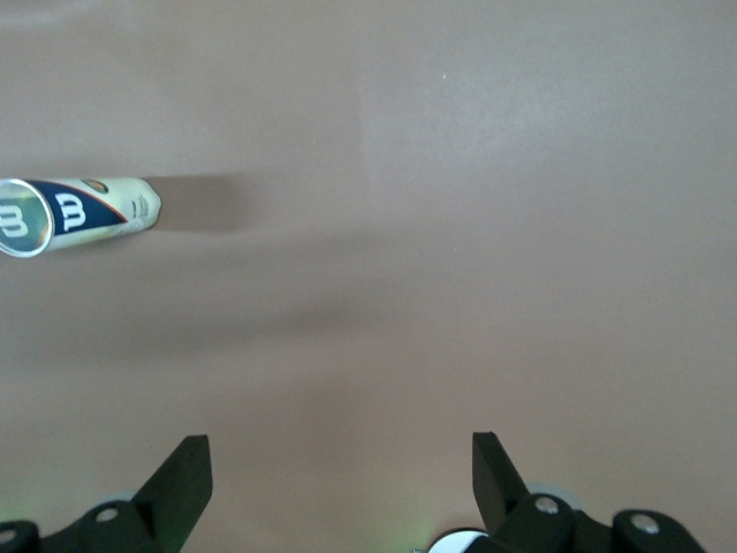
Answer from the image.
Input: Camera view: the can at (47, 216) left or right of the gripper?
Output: Left
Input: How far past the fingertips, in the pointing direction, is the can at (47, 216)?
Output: 0.291 m
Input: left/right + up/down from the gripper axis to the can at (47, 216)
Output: Left by 0.309 m; up by 0.089 m
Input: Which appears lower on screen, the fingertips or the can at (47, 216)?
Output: The fingertips
